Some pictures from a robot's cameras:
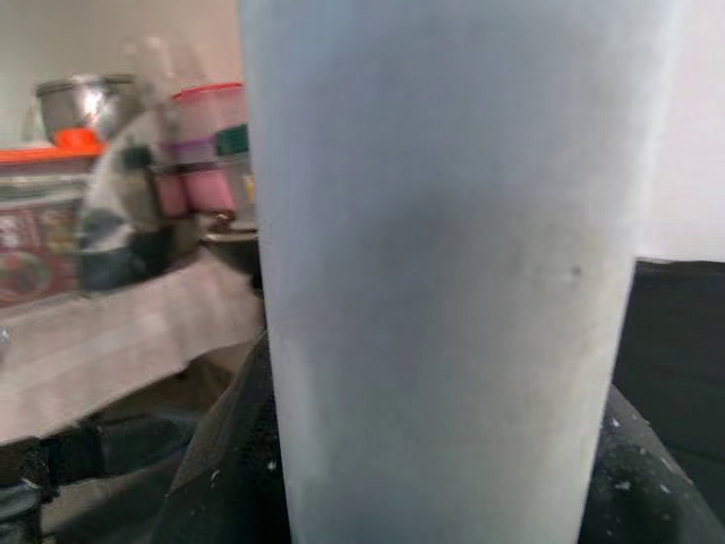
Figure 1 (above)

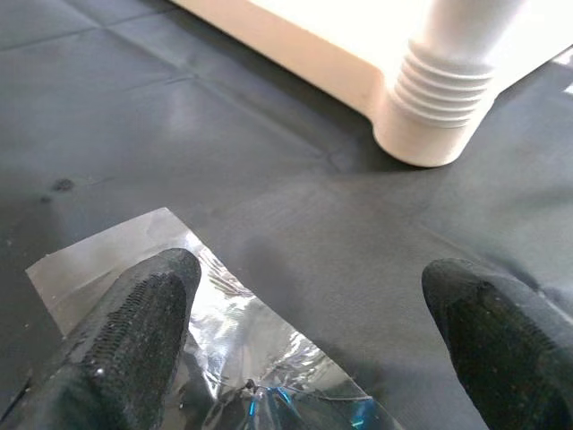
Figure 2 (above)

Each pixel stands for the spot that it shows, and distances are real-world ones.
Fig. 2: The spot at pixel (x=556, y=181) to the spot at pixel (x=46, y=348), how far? Approx. 274 mm.
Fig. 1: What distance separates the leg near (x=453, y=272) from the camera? Approx. 54 mm.
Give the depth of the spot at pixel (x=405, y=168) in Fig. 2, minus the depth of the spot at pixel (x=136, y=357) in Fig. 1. -558 mm.
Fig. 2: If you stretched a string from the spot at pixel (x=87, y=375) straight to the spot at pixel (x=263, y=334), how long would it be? Approx. 81 mm.
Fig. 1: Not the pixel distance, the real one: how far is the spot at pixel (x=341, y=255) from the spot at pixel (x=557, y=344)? Approx. 29 mm.
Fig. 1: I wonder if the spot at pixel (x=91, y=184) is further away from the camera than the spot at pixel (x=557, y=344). Yep.
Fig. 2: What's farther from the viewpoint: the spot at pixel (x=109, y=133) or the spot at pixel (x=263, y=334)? The spot at pixel (x=109, y=133).
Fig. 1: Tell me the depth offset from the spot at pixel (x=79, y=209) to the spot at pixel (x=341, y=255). Approx. -659 mm.
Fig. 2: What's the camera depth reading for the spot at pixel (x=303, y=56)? Approx. 258 mm.
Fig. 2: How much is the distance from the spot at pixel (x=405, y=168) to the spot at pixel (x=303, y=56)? Approx. 110 mm.
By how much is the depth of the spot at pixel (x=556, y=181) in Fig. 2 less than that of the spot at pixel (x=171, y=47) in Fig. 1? 674 mm.
